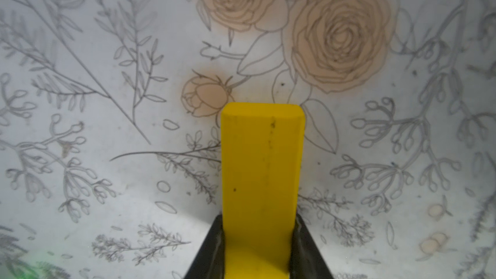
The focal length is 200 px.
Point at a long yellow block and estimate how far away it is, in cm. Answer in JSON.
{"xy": [263, 261], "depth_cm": 8.4}
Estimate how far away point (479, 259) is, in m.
0.099
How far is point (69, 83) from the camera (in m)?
0.081
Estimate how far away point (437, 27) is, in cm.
7.0
